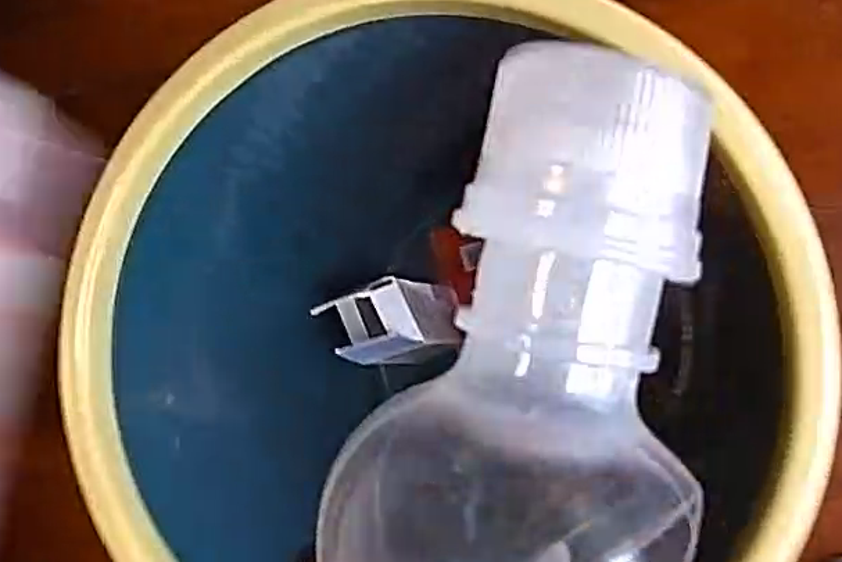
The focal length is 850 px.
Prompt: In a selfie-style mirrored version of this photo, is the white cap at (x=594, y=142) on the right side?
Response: no

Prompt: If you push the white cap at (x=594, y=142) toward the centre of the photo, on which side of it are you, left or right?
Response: right

